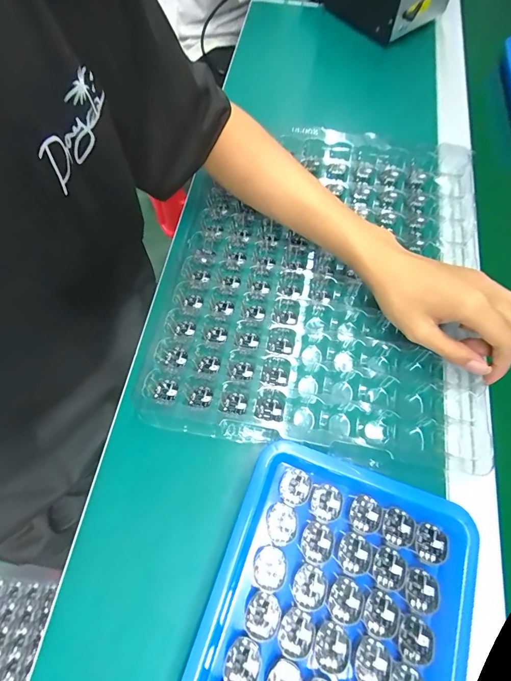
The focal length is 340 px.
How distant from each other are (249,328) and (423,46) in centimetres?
48.2

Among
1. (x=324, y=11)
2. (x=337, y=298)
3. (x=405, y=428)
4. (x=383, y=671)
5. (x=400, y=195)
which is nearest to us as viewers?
(x=383, y=671)

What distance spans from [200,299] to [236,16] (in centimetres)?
68.5

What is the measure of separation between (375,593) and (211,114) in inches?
16.42

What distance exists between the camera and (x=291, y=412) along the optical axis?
310mm

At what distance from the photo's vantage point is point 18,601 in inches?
22.51

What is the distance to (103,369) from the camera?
0.323 meters

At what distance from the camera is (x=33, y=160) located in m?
0.178

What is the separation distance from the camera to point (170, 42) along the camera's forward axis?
246 millimetres

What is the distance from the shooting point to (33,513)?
29.3cm

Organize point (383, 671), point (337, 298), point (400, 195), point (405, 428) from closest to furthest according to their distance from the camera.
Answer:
point (383, 671), point (405, 428), point (337, 298), point (400, 195)

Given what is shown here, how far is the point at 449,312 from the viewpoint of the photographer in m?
0.278

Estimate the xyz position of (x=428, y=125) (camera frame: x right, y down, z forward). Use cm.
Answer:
(21.4, -26.5, 41.9)

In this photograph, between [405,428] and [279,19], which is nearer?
[405,428]

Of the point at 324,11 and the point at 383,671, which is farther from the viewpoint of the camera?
the point at 324,11

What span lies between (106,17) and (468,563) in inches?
17.17

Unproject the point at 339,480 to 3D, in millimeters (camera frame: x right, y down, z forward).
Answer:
(70, 118, 285)

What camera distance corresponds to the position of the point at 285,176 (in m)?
0.316

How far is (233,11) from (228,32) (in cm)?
3.6

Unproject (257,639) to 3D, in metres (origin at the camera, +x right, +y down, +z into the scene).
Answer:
(0.001, 0.215, 0.244)

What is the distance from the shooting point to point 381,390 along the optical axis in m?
0.321

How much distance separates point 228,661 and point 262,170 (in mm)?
399
